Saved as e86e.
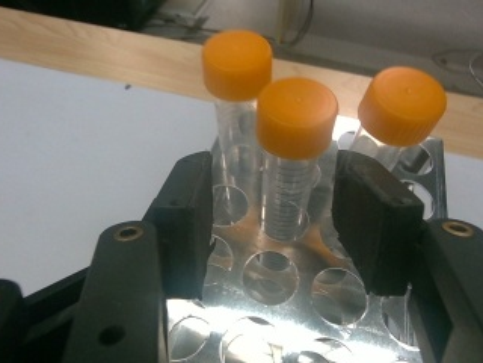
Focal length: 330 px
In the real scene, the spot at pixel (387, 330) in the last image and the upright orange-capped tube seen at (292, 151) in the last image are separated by 2.7 inches, point to point.
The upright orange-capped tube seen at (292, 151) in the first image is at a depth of 3.3 inches.
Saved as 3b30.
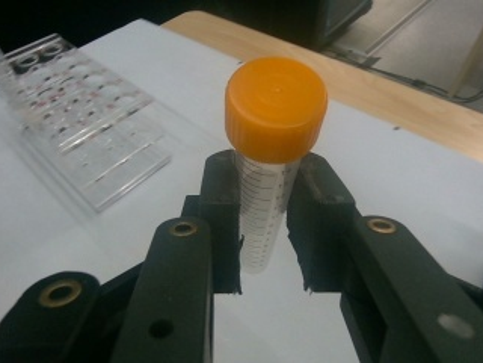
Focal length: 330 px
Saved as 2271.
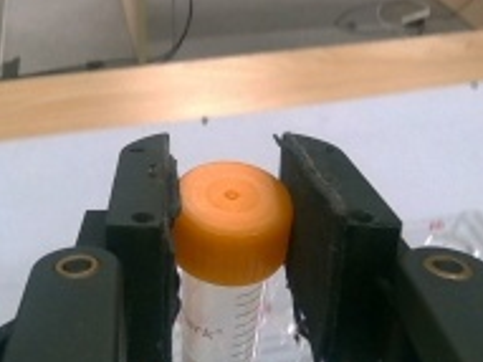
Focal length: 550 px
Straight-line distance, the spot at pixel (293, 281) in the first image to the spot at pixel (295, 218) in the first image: 1.1 inches.
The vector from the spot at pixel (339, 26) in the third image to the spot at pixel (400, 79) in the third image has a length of 62.6 inches.
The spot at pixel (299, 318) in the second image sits 8.4 inches from the camera.
